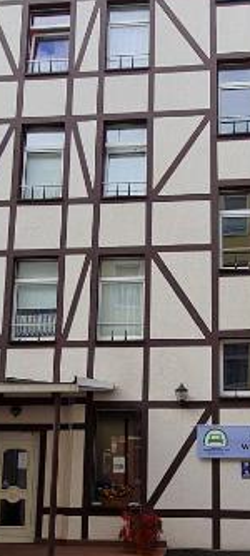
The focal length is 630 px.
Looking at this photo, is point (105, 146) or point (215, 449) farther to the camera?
point (105, 146)

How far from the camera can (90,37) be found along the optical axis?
1451 centimetres

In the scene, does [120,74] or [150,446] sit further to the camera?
[120,74]

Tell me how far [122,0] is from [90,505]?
35.2 ft

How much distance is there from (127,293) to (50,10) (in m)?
6.91

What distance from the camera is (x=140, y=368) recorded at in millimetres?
11942

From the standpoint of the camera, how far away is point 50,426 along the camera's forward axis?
12.0 metres

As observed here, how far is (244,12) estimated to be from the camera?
46.0 ft

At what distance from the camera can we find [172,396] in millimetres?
11649

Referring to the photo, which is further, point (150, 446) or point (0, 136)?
point (0, 136)

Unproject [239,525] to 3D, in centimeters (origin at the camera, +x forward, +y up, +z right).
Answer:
(1080, -445, 205)

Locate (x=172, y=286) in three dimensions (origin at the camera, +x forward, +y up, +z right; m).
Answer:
(12.30, -0.18, 0.94)

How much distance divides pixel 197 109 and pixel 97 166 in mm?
2372

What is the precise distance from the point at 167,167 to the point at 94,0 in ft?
14.5

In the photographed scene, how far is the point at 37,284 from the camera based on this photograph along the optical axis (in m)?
13.1

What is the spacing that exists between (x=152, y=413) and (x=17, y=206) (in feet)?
16.9

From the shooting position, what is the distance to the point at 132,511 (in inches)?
432

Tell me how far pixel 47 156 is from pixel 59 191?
0.91m

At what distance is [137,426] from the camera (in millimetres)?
11711

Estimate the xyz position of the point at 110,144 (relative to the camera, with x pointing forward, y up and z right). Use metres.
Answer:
(13.82, 2.76, -0.26)

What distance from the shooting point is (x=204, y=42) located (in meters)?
14.0
